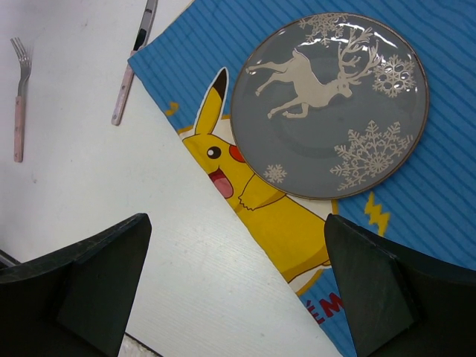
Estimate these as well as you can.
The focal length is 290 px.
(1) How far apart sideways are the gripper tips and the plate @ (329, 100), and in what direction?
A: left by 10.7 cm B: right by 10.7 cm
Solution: B: right by 10.7 cm
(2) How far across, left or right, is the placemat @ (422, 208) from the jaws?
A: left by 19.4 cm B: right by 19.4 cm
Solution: B: right by 19.4 cm
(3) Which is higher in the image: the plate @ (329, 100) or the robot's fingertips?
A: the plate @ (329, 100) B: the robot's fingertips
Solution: A: the plate @ (329, 100)
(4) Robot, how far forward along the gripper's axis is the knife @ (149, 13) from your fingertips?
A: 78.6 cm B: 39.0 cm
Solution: B: 39.0 cm
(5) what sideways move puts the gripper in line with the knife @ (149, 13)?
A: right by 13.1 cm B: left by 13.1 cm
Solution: B: left by 13.1 cm
